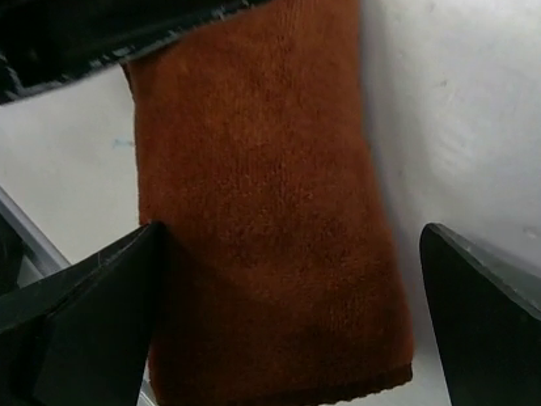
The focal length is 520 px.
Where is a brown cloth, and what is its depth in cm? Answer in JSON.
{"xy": [284, 316], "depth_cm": 13.9}
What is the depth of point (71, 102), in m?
0.265
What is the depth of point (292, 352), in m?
0.137
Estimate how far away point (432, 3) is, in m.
0.156
